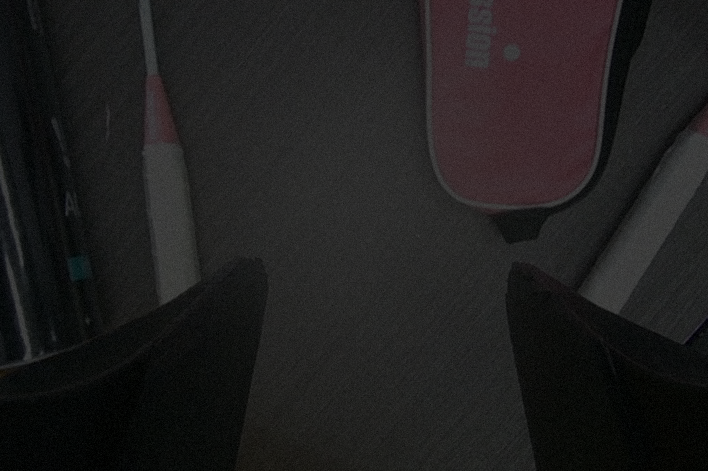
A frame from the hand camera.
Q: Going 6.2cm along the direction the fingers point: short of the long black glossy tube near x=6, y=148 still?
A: Yes
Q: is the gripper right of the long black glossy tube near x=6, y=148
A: Yes
